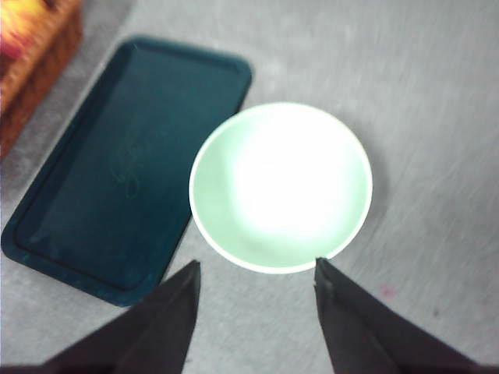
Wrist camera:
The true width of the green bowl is 5.4 inches.
